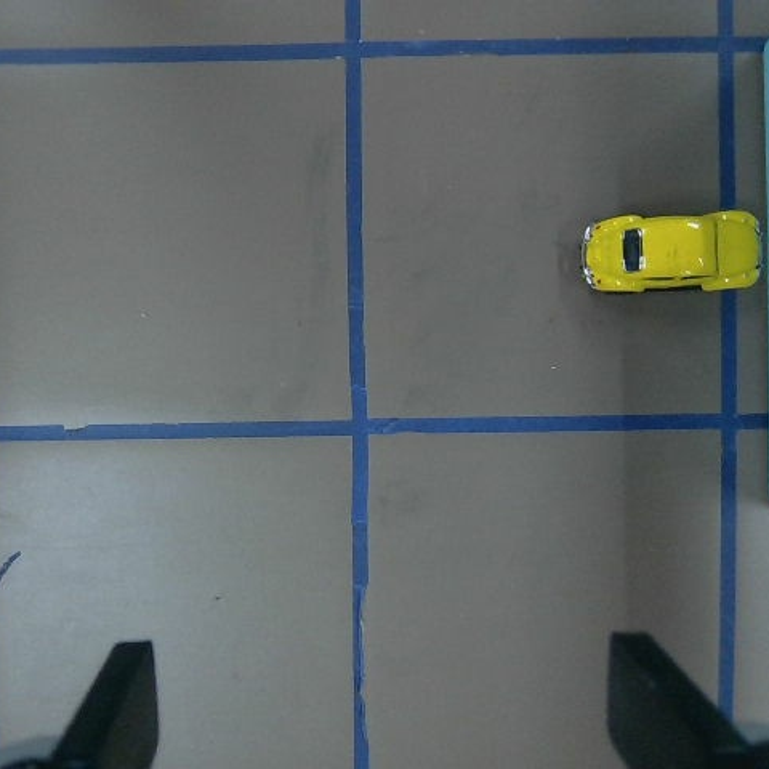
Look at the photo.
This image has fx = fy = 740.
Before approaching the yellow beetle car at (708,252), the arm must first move 21.5 centimeters right and 11.0 centimeters up.
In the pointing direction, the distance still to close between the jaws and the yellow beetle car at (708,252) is 28.6 centimeters.
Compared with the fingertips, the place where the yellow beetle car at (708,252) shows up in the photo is higher.
